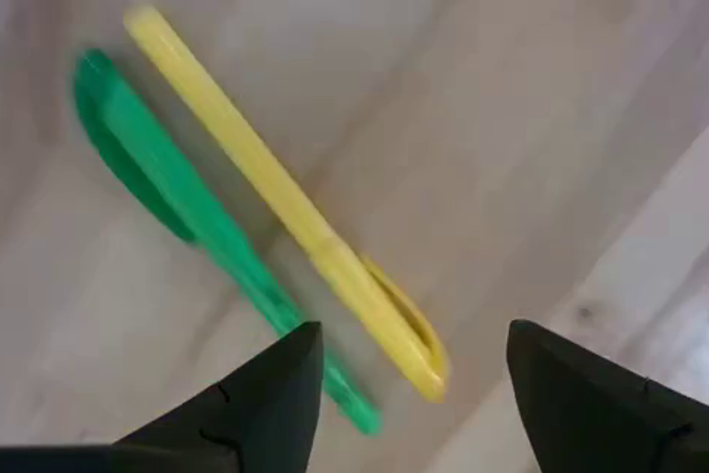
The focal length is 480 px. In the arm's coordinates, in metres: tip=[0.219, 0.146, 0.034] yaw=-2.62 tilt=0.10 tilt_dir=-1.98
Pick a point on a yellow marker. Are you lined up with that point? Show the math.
Yellow marker: pixel (281, 208)
Where the gripper would land: (395, 264)
Gap right in the picture ≈ -0.038 m
Gap up in the picture ≈ 0.023 m
Picture right, in the arm's axes = (cos(yaw), sin(yaw)) = (cos(-2.62), sin(-2.62)) = (-0.867, -0.498)
Picture up, in the arm's axes = (-sin(yaw), cos(yaw)) = (0.498, -0.867)
Move = gap right × picture right + gap up × picture up = -0.038 × (-0.867, -0.498) + 0.023 × (0.498, -0.867) = (0.044, -0.001) m
Goal = tip + move = (0.219, 0.146) + (0.044, -0.001) = (0.263, 0.145) m
Distance to move = √(0.044² + (-0.001)²) = 0.044 m
Lined up (within 0.02 m)? 0.044 ≥ 0.02, so no
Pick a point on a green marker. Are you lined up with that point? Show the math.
Green marker: pixel (199, 215)
Where the gripper would land: (395, 264)
Gap right in the picture ≈ -0.063 m
Gap up in the picture ≈ 0.021 m
Picture right, in the arm's axes = (cos(yaw), sin(yaw)) = (cos(-2.62), sin(-2.62)) = (-0.867, -0.498)
Picture up, in the arm's axes = (-sin(yaw), cos(yaw)) = (0.498, -0.867)
Move = gap right × picture right + gap up × picture up = -0.063 × (-0.867, -0.498) + 0.021 × (0.498, -0.867) = (0.065, 0.013) m
Goal = tip + move = (0.219, 0.146) + (0.065, 0.013) = (0.284, 0.159) m
Distance to move = √(0.065² + 0.013²) = 0.066 m
Lined up (within 0.02 m)? 0.066 ≥ 0.02, so no
